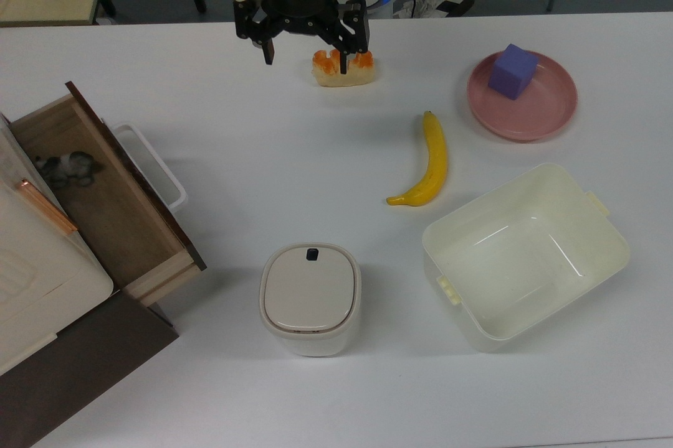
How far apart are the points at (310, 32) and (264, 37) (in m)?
0.06
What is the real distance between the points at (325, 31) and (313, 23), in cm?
1.9
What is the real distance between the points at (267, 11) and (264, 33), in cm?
3.6
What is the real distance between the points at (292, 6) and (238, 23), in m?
0.10
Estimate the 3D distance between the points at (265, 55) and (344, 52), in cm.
10.0
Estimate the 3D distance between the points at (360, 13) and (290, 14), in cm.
7.9
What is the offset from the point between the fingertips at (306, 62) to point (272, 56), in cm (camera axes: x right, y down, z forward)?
-4.2, -0.6, -0.5
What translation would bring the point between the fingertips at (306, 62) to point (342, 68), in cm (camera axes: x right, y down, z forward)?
4.6, 1.2, -1.3
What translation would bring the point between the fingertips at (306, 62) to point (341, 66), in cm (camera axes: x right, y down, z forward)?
4.5, 1.0, -1.7
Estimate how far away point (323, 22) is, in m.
0.61
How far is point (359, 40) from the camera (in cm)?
63.1
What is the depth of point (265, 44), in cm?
65.7
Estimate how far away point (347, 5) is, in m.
0.60
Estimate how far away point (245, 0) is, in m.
0.60
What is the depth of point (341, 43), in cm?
63.9
